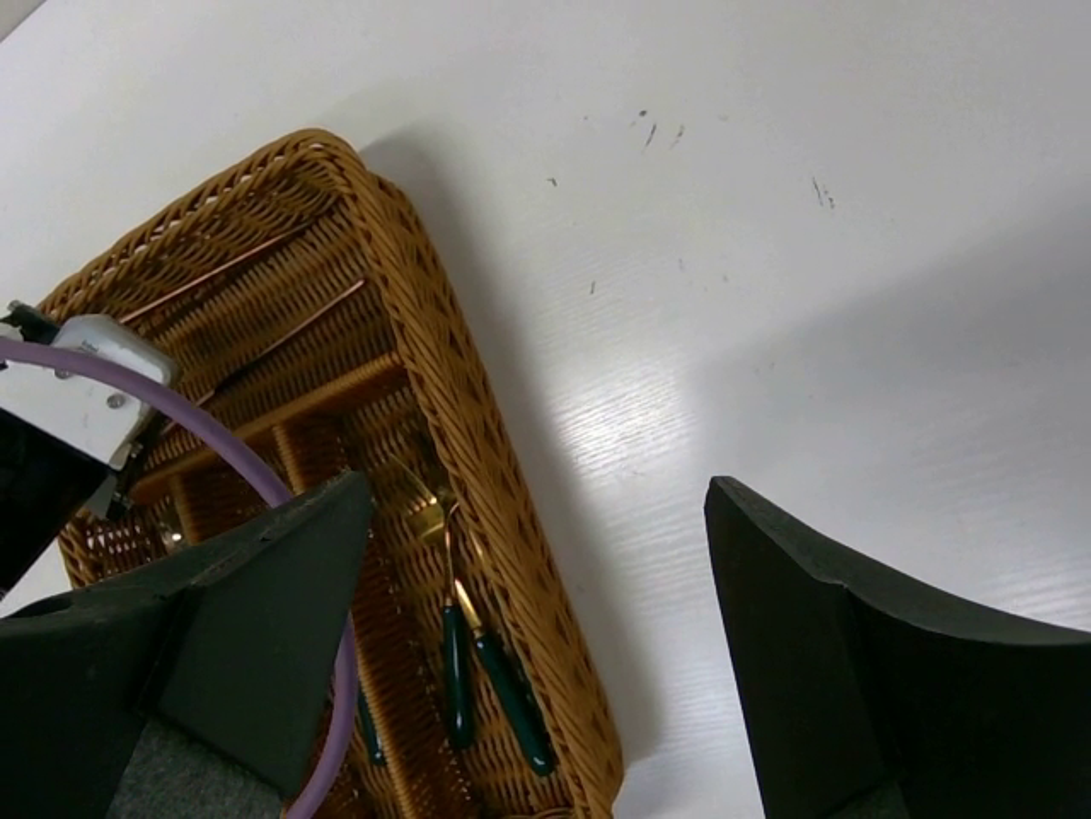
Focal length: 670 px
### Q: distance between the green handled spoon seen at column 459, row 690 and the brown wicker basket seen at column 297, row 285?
25.3 cm.

